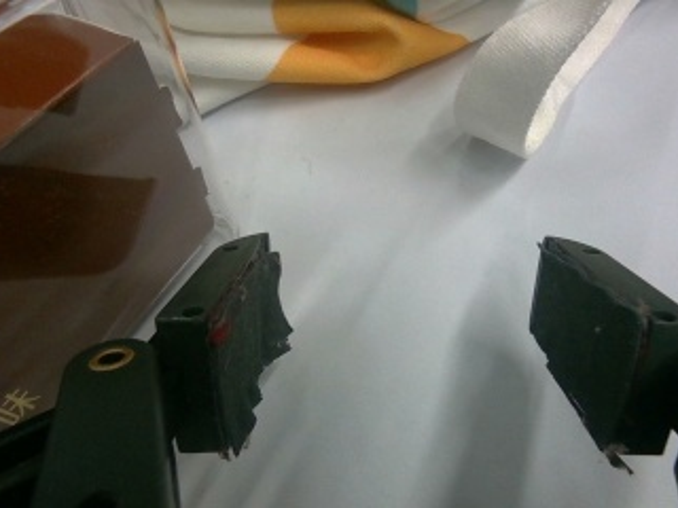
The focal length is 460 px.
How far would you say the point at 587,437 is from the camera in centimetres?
10.0

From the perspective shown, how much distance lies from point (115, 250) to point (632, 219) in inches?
5.43

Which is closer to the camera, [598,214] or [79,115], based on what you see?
[79,115]

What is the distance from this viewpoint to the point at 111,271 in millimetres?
98

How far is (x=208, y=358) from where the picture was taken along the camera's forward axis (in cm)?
6.6

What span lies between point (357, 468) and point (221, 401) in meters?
0.044

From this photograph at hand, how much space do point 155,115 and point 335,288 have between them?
0.194 feet

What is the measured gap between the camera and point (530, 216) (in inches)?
5.24

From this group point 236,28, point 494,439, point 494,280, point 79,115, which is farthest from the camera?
point 236,28

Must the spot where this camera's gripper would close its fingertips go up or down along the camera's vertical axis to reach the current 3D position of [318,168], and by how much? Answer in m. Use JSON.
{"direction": "up", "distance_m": 0.029}

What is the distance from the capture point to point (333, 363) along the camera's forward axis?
11.1 centimetres

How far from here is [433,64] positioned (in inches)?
6.79

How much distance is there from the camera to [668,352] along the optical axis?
6.3 cm

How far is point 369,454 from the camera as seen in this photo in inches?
3.93

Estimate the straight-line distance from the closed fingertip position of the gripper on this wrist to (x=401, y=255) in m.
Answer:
0.017

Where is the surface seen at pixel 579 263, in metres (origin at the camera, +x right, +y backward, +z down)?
(0.043, -0.080, 0.002)

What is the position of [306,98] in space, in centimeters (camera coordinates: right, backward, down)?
(-1.1, -16.5, -5.5)

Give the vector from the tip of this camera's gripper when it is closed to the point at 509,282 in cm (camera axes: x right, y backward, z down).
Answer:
(3.0, -1.1, 0.6)

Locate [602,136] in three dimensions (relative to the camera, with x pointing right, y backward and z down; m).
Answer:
(0.089, -0.150, -0.040)

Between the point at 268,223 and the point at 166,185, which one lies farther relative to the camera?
the point at 268,223

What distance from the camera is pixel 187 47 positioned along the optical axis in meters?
0.148

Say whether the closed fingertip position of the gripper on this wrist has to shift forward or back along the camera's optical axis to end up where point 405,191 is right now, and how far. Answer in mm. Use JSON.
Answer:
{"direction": "forward", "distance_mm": 29}

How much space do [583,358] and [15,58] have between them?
0.348 feet

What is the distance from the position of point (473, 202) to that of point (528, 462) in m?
0.073

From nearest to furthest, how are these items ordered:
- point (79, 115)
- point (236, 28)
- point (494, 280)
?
point (79, 115) < point (494, 280) < point (236, 28)

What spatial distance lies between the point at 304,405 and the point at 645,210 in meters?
0.114

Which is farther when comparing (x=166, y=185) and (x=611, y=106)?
(x=611, y=106)
